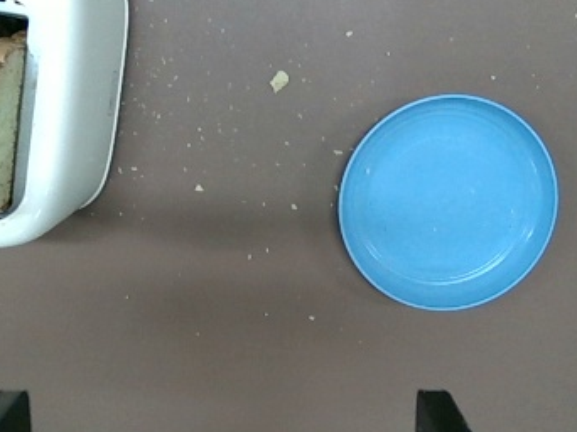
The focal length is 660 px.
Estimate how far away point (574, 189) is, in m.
0.607
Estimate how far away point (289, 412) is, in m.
0.637
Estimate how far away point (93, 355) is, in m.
0.626
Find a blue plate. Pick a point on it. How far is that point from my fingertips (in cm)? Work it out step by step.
Where the fingertips would meet: pixel (226, 404), depth ≈ 16.4 cm
Blue plate: pixel (451, 183), depth ≈ 60.1 cm
Ahead = object depth − fingertip depth = 60.1 − 16.4 = 43.7 cm
Right of the fingertips ≈ 18.0 cm
Down from the fingertips ≈ -3.9 cm
Straight-line distance = √(ahead² + right² + down²) = √(43.7² + 18.0² + (-3.9)²) = 47.4 cm
